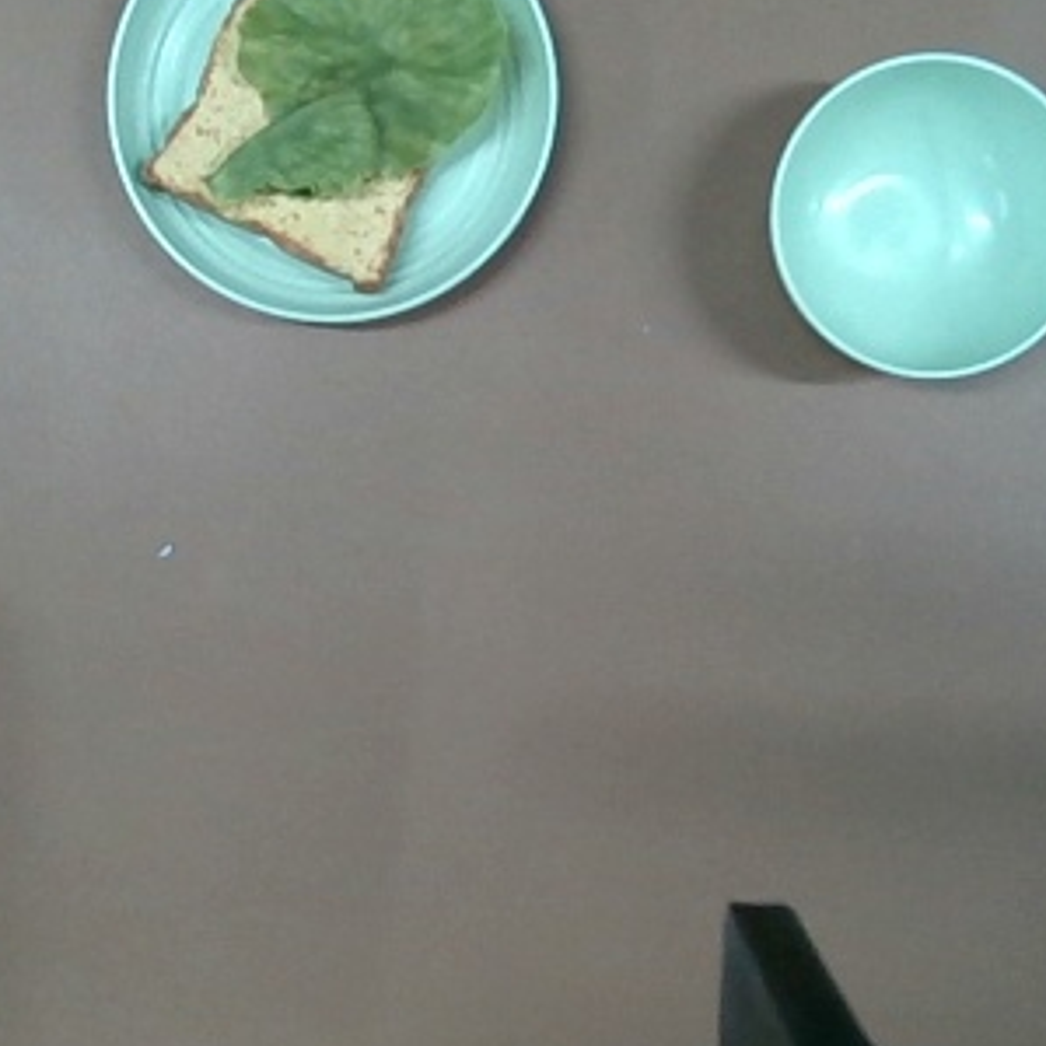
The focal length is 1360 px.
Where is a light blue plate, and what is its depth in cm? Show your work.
Position in the image: (481, 194)
Opposite edges: (110, 97), (557, 97)
Apparent span = 557 − 110 = 447 px
Physical span ≈ 19.9 cm
Depth = focal length × physical span / apparent span = 1360 × 19.9 / 447 = 60.5 cm
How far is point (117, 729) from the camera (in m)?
0.63
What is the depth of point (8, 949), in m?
0.64
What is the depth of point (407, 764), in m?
0.62
